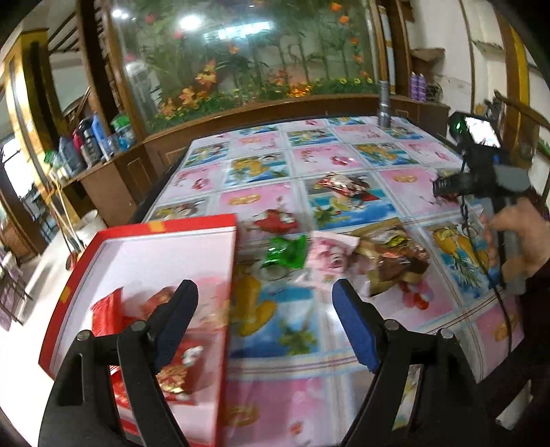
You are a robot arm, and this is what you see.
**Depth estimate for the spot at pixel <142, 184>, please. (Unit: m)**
Around 1.365m

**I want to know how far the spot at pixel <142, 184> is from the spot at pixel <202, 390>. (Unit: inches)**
Around 61.6in

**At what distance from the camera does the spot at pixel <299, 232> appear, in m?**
Around 0.270m

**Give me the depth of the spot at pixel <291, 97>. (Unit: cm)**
Around 122.6cm

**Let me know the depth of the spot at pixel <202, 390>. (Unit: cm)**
Around 13.2cm

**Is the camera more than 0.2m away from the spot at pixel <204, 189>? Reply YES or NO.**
YES

